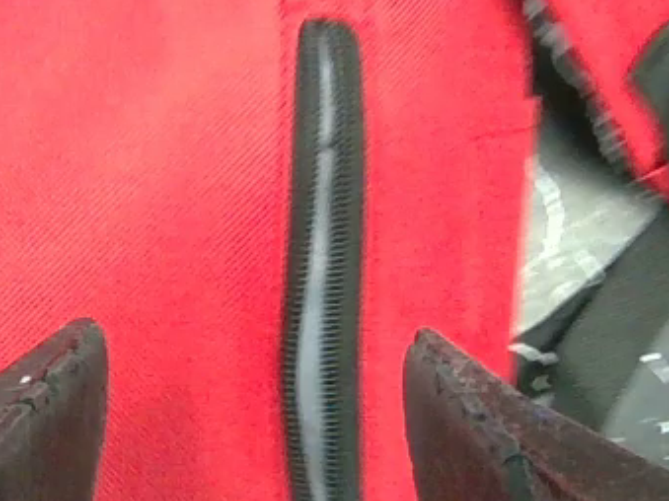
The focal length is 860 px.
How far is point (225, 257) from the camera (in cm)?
19.0
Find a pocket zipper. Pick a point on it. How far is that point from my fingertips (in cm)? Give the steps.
Where the fingertips would meet: pixel (251, 344), depth ≈ 14.9 cm
Pocket zipper: pixel (324, 255), depth ≈ 19.0 cm
Forward = object depth - fingertip depth = 19.0 - 14.9 = 4.1 cm
Right of the fingertips ≈ 1.6 cm
Down from the fingertips ≈ -1.5 cm
Straight-line distance = sqrt(forward^2 + right^2 + down^2) = sqrt(4.1^2 + 1.6^2 + (-1.5)^2) = 4.6 cm
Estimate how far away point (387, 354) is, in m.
0.202
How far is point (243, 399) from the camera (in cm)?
19.4
